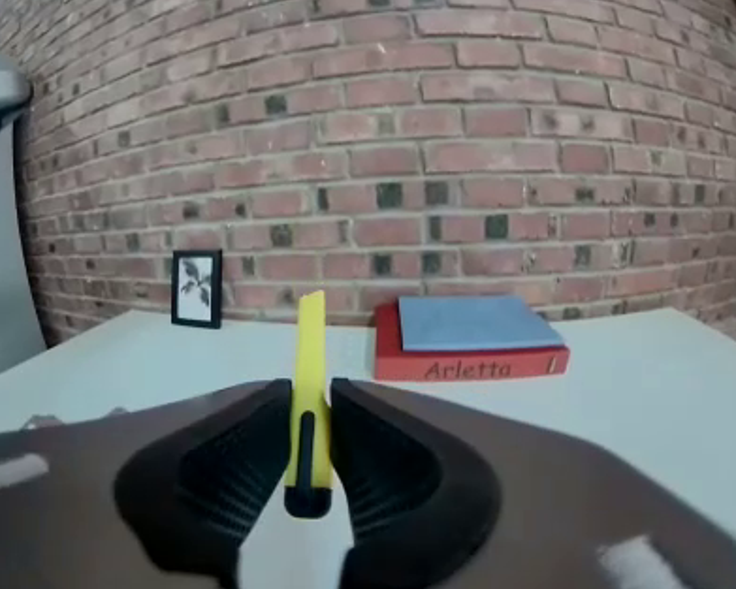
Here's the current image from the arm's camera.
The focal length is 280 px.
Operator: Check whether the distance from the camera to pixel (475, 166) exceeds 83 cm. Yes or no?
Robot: No.
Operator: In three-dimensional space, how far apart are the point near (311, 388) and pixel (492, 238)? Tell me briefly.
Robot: 44.9 cm or so.
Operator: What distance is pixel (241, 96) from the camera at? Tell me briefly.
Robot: Its depth is about 39.0 cm.
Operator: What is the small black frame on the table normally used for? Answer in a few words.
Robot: Displaying a picture.
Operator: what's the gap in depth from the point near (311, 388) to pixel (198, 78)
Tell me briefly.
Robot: That's about 25.4 cm.
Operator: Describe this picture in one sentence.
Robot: A gripper holds a yellow and black object over a white table, with a red box-like or book-like item labelled "Arletta", a flat blue item on top of it, and a small black picture frame in front of a brick wall.
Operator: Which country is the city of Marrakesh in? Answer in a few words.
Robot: Morocco.
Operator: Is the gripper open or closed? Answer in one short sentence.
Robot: The gripper is closed around an object.
